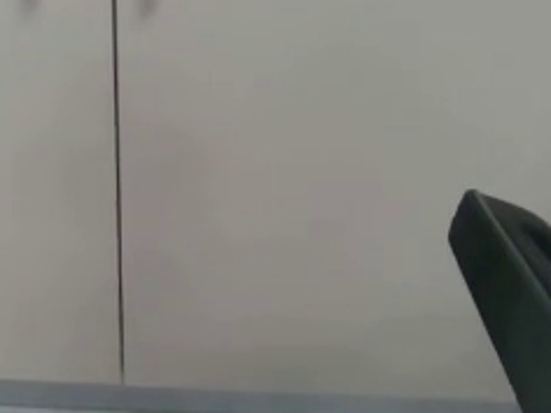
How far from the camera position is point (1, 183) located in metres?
0.60

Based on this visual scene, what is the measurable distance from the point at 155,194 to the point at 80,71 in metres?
0.12

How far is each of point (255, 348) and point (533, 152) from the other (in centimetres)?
29.7

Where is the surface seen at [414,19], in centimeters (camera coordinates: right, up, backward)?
(9.0, 12.6, -55.4)

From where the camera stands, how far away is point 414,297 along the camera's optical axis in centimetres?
71.6

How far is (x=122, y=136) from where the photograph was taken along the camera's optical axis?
1.914 feet

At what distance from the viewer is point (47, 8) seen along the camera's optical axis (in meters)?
0.52

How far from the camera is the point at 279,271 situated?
0.68 metres

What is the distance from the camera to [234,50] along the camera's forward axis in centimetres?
55.2

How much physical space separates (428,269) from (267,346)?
0.17m

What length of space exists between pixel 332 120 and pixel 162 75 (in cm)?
13.3

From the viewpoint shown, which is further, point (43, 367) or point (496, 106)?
point (43, 367)

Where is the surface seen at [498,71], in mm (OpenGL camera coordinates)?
(152, 94, -585)

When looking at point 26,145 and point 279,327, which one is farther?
point 279,327

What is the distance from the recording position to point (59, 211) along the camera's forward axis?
2.034ft

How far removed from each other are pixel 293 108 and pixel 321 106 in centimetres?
2.0

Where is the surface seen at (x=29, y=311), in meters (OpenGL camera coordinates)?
(-0.231, -0.098, -0.685)

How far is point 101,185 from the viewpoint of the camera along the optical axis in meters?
0.61

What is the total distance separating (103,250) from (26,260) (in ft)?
0.23

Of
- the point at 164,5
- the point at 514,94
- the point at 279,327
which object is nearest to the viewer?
the point at 164,5

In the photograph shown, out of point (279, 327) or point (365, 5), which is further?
point (279, 327)

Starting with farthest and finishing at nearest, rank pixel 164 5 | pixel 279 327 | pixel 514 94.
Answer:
pixel 279 327, pixel 514 94, pixel 164 5

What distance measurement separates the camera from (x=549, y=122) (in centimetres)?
61.6
